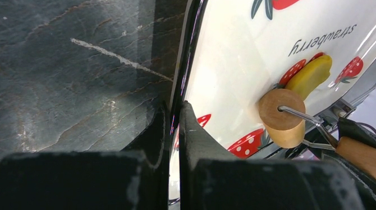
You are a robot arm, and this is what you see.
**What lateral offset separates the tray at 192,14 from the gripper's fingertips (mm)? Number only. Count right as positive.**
+8

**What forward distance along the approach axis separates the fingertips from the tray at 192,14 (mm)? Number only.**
10

